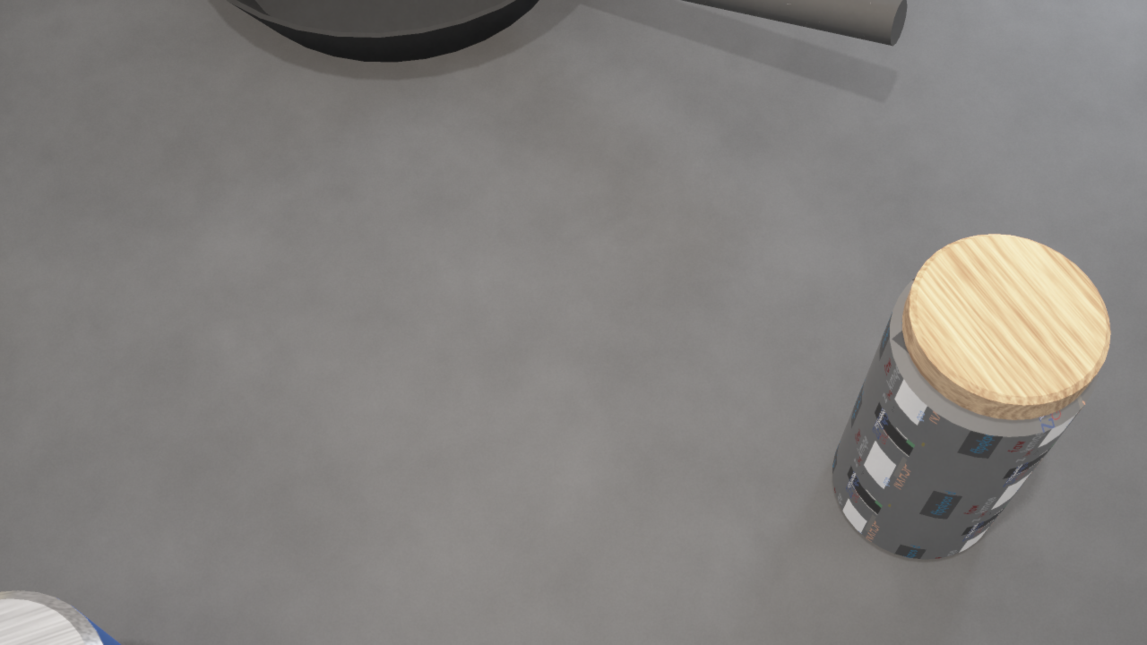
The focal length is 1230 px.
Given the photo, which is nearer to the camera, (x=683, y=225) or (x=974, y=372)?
(x=974, y=372)

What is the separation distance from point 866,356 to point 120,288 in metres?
0.35

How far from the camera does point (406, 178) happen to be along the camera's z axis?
0.62 meters

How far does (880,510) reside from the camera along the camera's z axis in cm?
48.6

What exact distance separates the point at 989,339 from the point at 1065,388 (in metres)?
0.03

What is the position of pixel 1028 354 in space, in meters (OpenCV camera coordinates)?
(0.146, 0.010, 0.395)

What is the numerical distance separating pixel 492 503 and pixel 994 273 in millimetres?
232

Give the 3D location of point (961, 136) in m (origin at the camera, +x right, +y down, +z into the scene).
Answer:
(0.196, -0.094, 0.623)

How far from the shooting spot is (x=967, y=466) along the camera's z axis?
426 mm

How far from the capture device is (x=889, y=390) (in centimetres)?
42.9

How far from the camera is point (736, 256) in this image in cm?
59.1

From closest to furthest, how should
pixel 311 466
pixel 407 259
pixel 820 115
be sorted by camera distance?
pixel 311 466 → pixel 407 259 → pixel 820 115

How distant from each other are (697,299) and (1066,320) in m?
0.21

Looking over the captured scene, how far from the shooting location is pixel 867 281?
582mm

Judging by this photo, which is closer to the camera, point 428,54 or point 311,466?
point 311,466

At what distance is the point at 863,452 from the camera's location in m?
0.47

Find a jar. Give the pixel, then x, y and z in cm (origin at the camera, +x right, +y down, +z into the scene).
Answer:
(968, 392), at (12.5, 2.2, 39.2)

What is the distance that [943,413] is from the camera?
406mm
